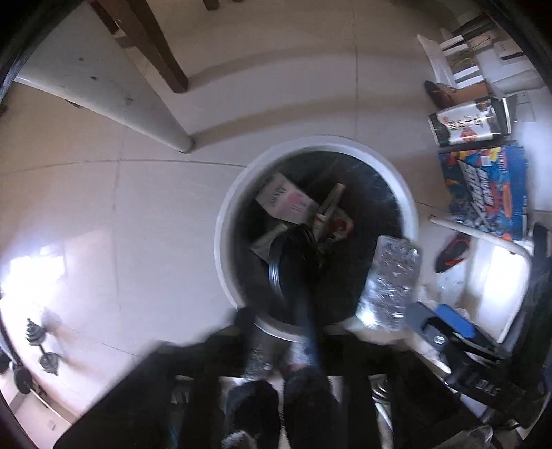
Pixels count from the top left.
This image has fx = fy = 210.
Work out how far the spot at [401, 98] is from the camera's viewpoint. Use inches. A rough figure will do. 19
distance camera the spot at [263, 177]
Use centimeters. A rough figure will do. 23
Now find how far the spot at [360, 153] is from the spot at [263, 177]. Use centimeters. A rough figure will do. 12
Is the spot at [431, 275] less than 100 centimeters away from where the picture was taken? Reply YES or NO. YES
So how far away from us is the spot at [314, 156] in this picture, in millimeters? 236
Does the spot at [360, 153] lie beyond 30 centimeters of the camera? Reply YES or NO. NO
